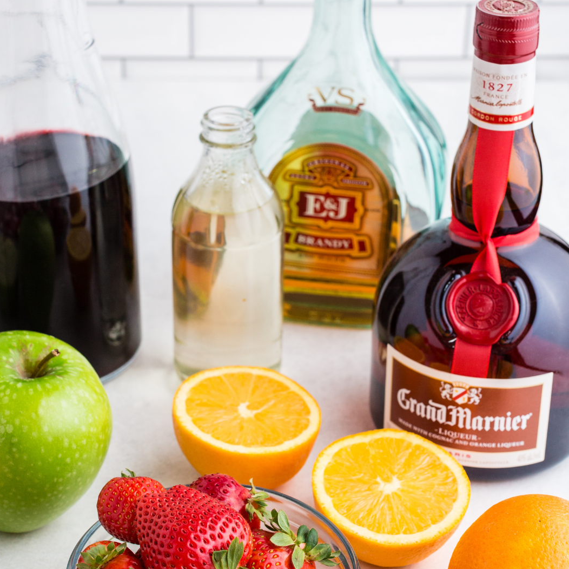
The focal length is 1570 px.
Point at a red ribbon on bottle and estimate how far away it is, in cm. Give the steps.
Pixel: (483, 280)
Edge pixels: (474, 375), (495, 130)
Apparent span = √((495 − 474)² + (375 − 130)²) = 246 px
Physical span ≈ 11.3 cm
Distance from the camera = focal length × physical span / apparent span = 1570 × 11.3 / 246 = 72.1 cm
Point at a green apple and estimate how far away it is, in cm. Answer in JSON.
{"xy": [18, 429], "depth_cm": 68.5}
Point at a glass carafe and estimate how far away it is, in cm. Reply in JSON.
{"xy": [37, 108], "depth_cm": 77.6}
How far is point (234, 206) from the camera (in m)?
0.791
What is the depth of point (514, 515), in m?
0.655
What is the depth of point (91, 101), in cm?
79.1
